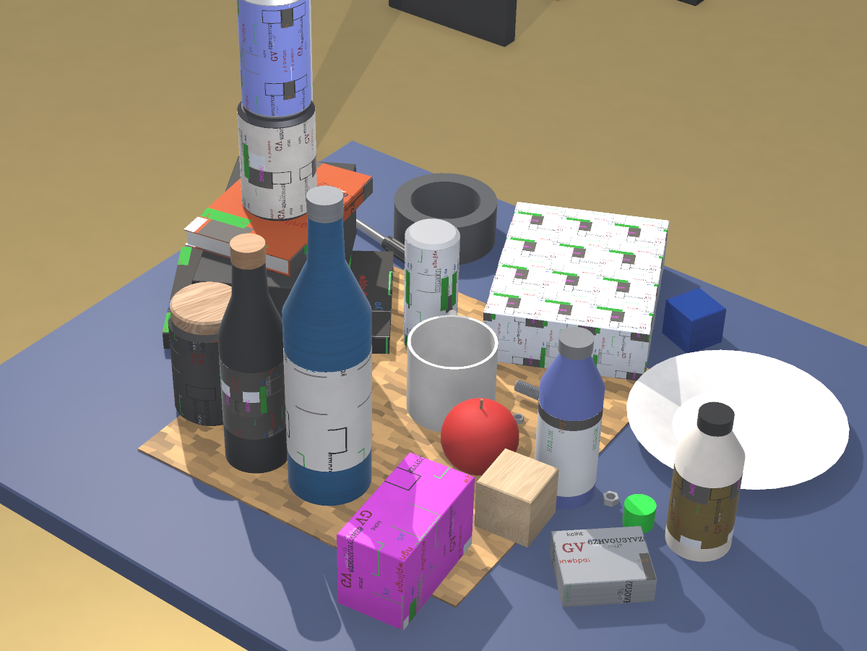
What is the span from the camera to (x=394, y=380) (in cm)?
172.3

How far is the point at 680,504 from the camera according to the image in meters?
1.505

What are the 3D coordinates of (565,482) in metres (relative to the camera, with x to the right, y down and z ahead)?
(0.116, 0.139, 1.557)

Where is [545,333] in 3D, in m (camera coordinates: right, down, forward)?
(0.109, 0.007, 1.717)

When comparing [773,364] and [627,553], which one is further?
[773,364]

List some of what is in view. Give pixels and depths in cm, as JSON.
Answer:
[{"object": "can", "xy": [277, 163], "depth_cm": 167.3}, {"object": "bottle", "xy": [327, 365], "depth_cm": 148.1}]

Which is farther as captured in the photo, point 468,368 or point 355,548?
point 468,368

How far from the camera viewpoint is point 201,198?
344.7 centimetres

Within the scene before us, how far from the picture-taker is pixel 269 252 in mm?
1672

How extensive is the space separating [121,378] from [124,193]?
5.873ft

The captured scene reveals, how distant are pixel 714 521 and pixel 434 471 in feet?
0.796

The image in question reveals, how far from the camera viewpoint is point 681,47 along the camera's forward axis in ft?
13.152

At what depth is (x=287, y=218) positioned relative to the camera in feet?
5.613

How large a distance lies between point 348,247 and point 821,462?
536 mm

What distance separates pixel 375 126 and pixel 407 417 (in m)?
2.077

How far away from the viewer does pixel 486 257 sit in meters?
1.903

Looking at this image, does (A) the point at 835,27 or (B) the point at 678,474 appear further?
(A) the point at 835,27

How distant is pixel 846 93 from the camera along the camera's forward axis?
3.847m
